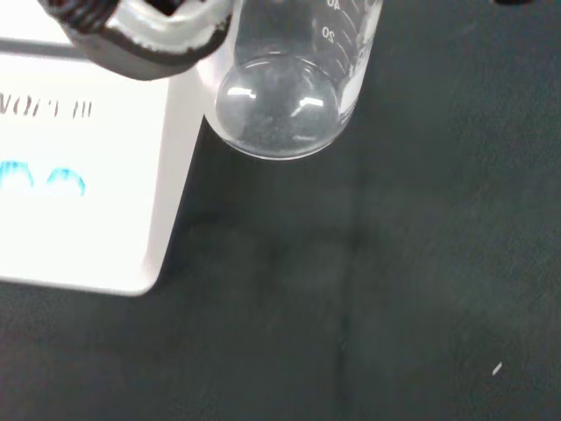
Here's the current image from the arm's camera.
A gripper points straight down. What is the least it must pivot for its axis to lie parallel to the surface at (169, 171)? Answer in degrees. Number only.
7
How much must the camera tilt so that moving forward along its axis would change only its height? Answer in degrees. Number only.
32
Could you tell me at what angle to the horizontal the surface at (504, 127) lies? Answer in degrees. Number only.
0
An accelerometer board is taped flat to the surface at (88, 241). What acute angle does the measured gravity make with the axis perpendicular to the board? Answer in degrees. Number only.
29
